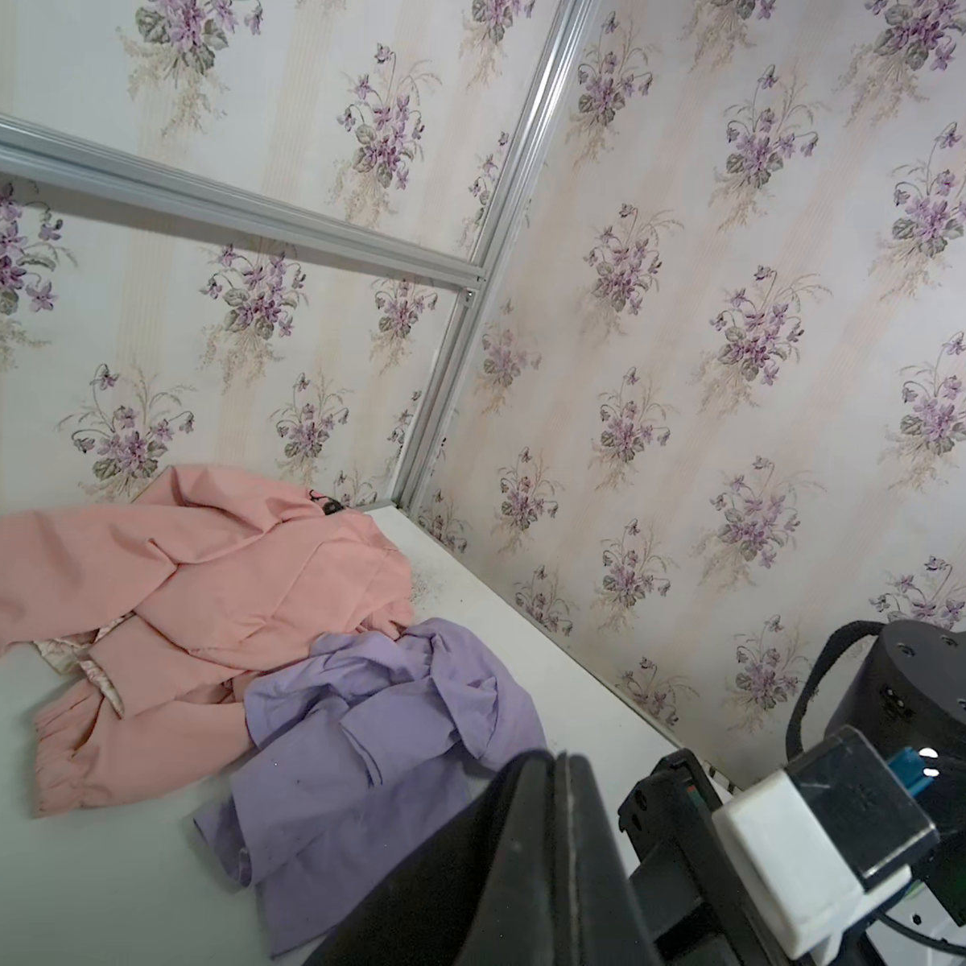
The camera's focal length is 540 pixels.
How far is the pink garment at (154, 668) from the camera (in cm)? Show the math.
Physical span ≈ 28.1 cm
Opposite edges: (107, 505), (188, 783)
Span in the image = √((188 − 107)² + (783 − 505)²) = 290 px
Distance = focal length × physical span ÷ span in the image = 540 × 28.1 ÷ 290 = 52.3 cm
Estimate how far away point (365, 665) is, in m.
0.522
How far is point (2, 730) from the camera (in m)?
0.420
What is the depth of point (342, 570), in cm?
61.1
